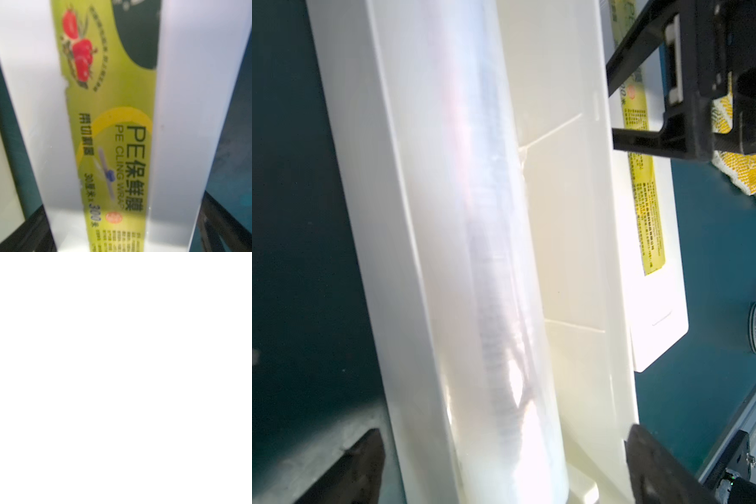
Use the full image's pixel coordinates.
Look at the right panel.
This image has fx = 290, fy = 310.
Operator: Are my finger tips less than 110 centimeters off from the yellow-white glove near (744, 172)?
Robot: yes
